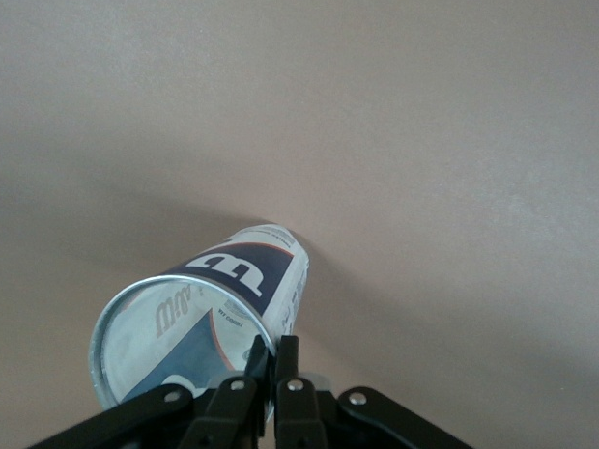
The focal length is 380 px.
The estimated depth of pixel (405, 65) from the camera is twelve inches.
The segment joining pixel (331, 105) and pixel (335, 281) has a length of six inches.
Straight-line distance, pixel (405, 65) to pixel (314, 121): three inches.
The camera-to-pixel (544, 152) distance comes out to twelve inches.
